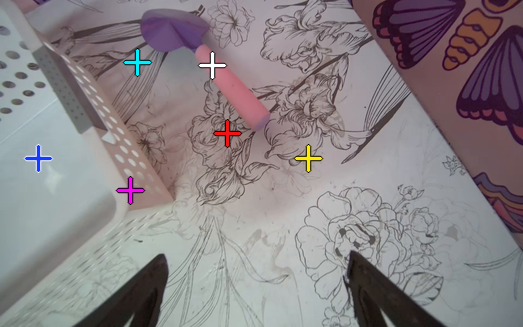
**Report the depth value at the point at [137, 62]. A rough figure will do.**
23 cm

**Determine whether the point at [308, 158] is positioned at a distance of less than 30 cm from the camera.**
yep

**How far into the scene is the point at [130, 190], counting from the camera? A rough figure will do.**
13 cm

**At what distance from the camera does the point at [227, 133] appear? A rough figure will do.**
21 cm

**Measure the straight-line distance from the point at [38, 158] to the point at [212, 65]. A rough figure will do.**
23 cm

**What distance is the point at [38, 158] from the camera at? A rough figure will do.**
21 cm

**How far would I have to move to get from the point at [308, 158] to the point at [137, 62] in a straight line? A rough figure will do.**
23 cm

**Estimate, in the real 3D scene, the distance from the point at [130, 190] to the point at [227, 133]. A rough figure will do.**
11 cm

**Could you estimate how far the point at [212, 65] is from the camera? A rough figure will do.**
19 cm

